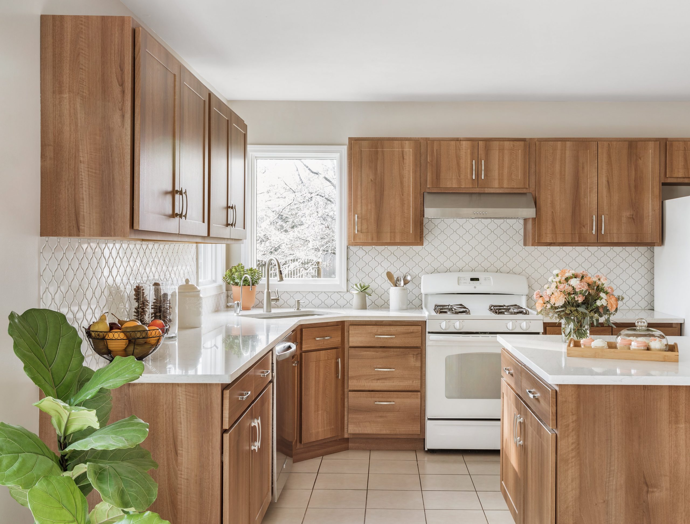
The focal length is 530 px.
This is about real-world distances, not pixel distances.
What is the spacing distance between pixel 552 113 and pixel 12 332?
164 inches

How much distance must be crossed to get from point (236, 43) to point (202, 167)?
0.94 metres

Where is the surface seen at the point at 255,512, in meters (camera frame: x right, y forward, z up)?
(-0.41, 2.41, -1.15)

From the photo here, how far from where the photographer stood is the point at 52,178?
1861mm

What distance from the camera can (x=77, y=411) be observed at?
117 centimetres

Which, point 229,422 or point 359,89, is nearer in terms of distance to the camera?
point 229,422

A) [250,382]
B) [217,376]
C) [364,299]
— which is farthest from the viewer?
[364,299]

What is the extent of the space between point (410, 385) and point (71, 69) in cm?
286

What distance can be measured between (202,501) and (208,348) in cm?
71

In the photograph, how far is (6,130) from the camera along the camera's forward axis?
168 centimetres

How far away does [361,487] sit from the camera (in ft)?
10.5

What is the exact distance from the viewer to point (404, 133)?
4.31 m

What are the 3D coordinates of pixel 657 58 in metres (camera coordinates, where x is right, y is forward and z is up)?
(1.96, 3.30, 1.27)

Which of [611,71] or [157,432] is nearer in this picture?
[157,432]

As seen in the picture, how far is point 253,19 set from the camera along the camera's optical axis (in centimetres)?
274

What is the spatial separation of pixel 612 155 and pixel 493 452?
2383 mm

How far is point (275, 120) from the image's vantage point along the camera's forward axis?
14.2ft

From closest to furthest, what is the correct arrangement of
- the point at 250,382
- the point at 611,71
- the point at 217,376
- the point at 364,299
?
the point at 217,376 → the point at 250,382 → the point at 611,71 → the point at 364,299

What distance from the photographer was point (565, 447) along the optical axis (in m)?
1.98

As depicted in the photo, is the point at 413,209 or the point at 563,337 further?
the point at 413,209

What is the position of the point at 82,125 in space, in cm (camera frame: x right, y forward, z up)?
(-93, 187, 48)

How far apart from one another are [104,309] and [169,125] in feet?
2.80

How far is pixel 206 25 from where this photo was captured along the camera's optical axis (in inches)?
111
